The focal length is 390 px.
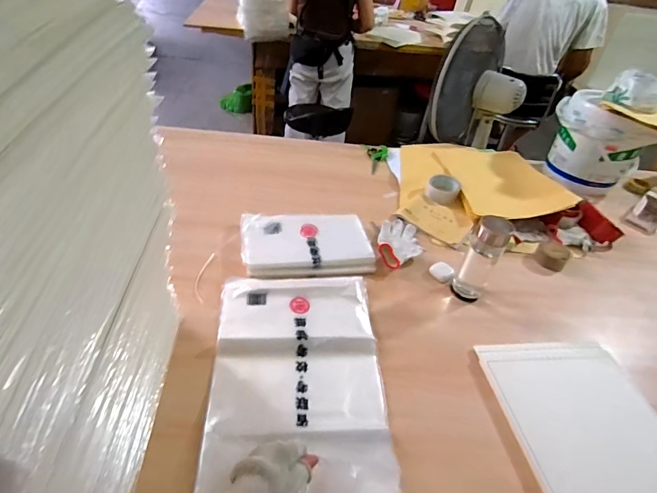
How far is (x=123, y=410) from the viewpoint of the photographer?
500mm

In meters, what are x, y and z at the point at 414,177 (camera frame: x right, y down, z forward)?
(0.263, -0.210, 1.225)

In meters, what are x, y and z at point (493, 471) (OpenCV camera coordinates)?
(0.250, 0.343, 0.616)

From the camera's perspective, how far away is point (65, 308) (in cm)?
27.3

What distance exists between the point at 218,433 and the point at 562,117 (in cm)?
131.0

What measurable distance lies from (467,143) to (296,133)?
135.2 centimetres

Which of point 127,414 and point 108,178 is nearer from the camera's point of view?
point 108,178

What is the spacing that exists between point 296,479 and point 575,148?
1241mm

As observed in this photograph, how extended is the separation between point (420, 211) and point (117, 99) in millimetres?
876

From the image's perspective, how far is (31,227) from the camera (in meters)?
0.227

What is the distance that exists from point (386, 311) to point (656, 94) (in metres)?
1.019

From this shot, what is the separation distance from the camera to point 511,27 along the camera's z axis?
6.967ft

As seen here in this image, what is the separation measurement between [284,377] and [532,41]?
2194mm

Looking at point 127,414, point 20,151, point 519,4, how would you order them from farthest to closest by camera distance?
point 519,4 > point 127,414 > point 20,151

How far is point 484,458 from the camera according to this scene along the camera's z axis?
24.73 inches

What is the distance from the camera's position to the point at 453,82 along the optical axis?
56.96 inches

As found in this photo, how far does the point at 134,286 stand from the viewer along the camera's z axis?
44.3 centimetres

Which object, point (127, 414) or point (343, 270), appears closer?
point (127, 414)

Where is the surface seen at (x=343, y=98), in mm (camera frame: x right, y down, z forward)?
(87, -924, 2464)

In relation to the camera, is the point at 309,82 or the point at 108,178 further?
the point at 309,82

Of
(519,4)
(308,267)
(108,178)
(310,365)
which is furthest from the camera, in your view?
(519,4)

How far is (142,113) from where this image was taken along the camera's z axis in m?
0.410

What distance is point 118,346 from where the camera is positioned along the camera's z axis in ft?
1.330
